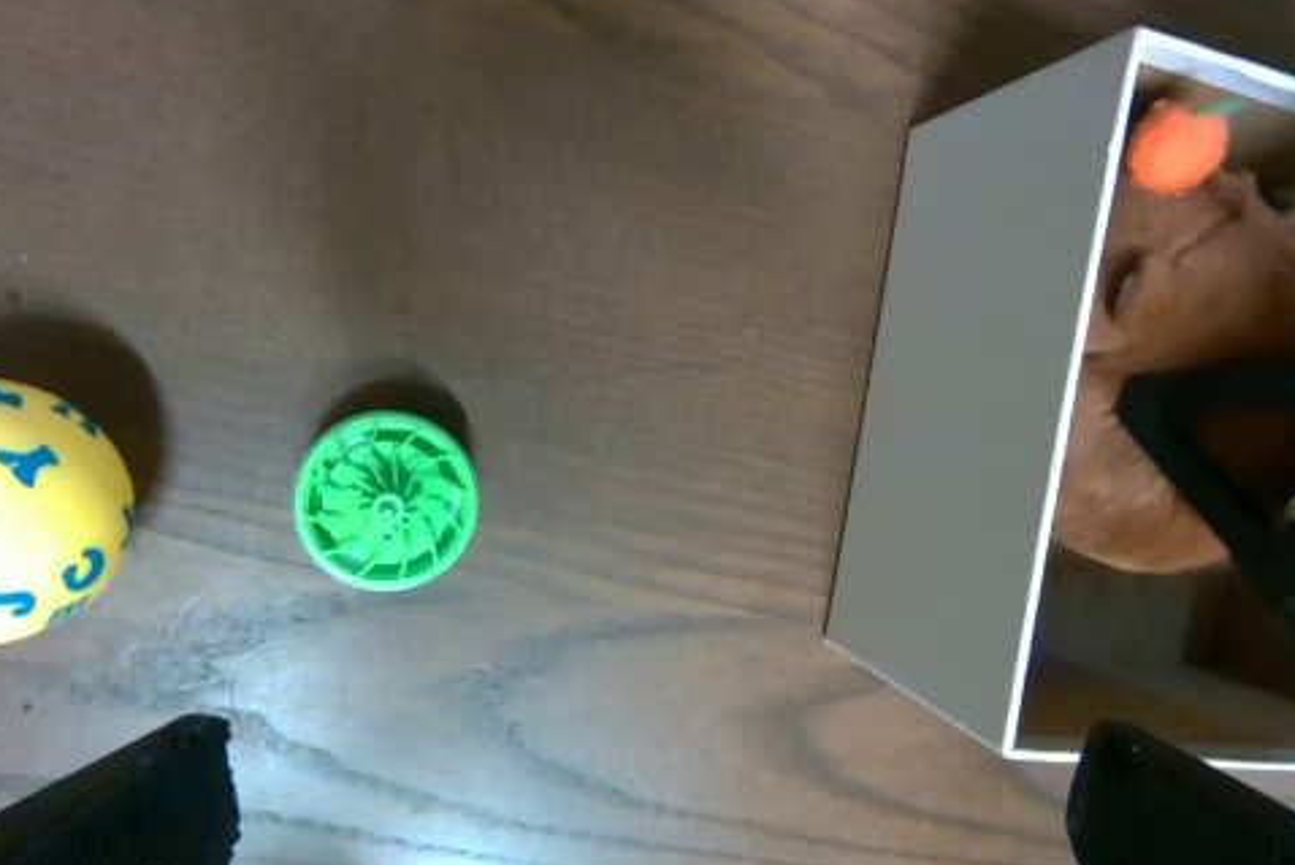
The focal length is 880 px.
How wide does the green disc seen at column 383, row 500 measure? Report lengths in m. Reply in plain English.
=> Something like 0.051 m.
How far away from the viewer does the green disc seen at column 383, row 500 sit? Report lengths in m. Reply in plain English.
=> The depth is 0.249 m.
